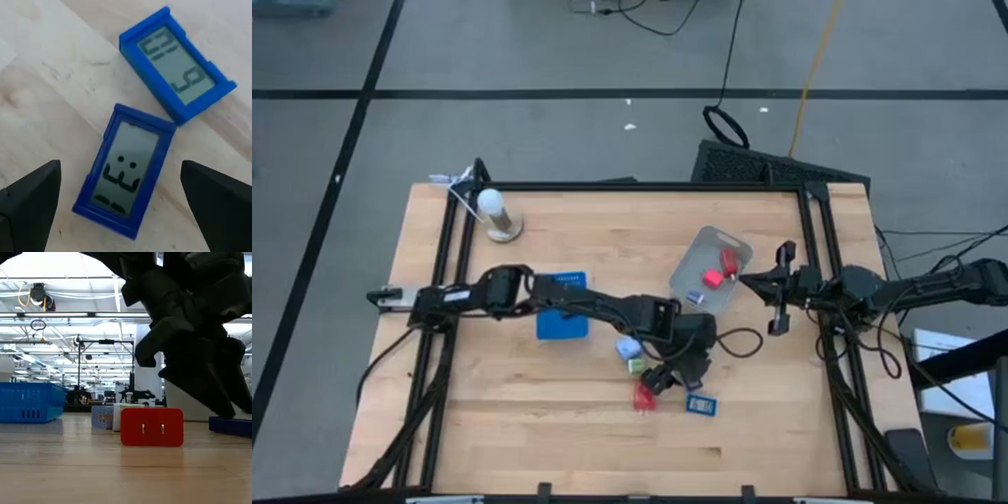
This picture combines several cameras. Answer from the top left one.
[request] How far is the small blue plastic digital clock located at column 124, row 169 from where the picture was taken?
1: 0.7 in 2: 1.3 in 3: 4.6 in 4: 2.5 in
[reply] 3
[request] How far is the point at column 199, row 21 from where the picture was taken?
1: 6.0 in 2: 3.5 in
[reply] 1
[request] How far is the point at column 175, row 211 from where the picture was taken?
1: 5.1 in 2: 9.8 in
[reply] 1
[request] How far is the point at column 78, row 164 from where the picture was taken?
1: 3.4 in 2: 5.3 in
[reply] 2
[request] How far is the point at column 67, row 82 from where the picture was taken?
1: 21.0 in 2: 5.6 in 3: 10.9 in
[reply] 2
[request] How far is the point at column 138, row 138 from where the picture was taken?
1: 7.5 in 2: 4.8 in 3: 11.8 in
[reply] 2
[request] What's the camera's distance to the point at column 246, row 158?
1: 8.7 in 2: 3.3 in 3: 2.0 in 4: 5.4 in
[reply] 4
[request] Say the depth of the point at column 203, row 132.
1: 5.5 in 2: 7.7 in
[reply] 1
